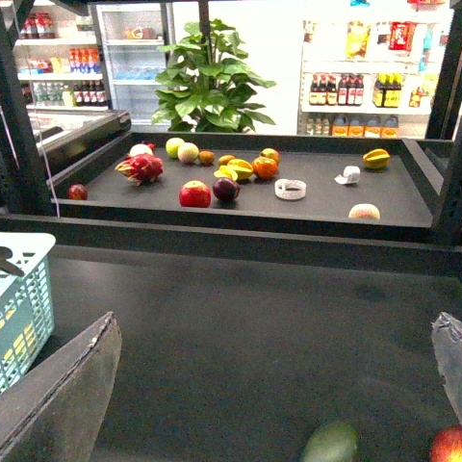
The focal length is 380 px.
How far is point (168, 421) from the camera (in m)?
0.552
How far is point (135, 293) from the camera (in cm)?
80.2
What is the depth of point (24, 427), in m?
0.063
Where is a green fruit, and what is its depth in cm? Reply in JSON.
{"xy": [332, 443], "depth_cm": 47.1}
